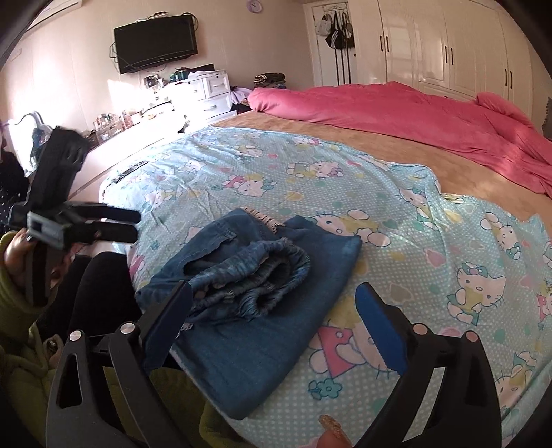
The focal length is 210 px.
Prompt: Which of these is closer to the viewer: the spot at pixel 192,369 or the spot at pixel 210,87? Answer in JSON.
Response: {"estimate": "spot at pixel 192,369"}

Prompt: nearer the camera? the spot at pixel 288,54 or the spot at pixel 107,301
Answer in JSON.
Response: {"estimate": "spot at pixel 107,301"}

Prompt: For this image, determine the depth of the spot at pixel 376,363. Measure in mm. Answer in JSON.
Response: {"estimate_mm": 144}

